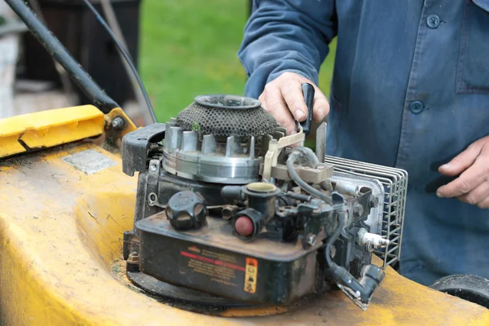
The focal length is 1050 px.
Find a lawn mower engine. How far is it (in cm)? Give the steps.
Pixel: (254, 210)
Edge pixels: (125, 171), (398, 240)
Apparent size = sqrt((398 - 125)**2 + (240 - 171)**2) = 282 px
True size ~ 34.0 cm
Distance from the camera = focal length * true size / apparent size = 1050 * 34.0 / 282 = 126.6 cm
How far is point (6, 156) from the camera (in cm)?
148.6
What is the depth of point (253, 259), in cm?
118.1
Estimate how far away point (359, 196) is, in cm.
130.4
